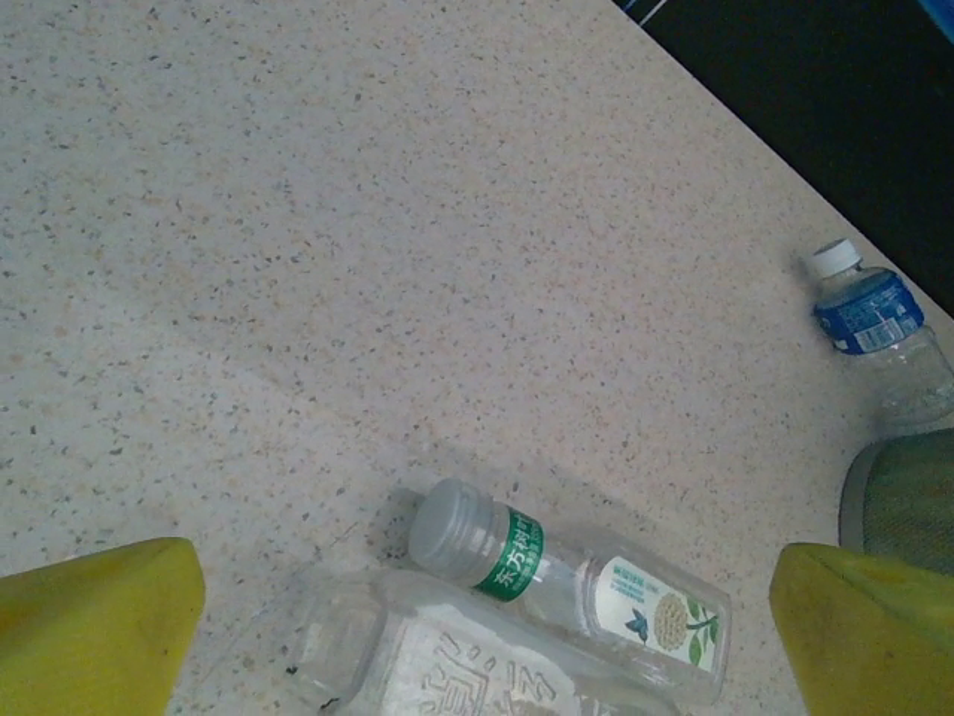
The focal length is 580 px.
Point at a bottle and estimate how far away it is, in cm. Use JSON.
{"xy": [598, 589], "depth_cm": 25.1}
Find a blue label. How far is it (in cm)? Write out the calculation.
Position in the image: (880, 316)
Edges: (858, 292), (884, 346)
Size in pixels = sqrt((884 - 858)^2 + (346 - 292)^2) = 60 px
True size: about 4.8 cm
Depth = focal length * true size / size in pixels = 580 * 4.8 / 60 = 46.4 cm
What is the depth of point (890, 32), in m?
0.435
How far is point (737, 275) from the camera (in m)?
0.459
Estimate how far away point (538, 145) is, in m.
0.388
